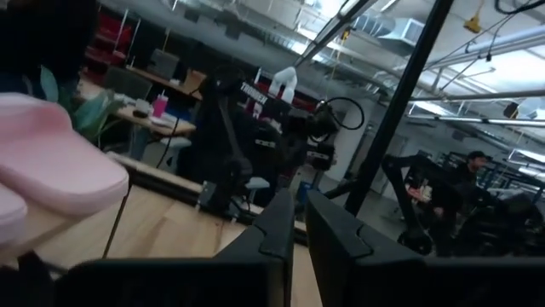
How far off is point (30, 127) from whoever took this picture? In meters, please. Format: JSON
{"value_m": 0.33}
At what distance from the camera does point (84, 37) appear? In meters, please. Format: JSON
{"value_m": 1.54}
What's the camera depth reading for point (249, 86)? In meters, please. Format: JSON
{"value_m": 0.76}
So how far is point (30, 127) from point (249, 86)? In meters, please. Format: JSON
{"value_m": 0.51}
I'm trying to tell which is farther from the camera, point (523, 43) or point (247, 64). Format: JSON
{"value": "point (247, 64)"}
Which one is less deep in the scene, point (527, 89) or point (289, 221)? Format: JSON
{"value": "point (289, 221)"}
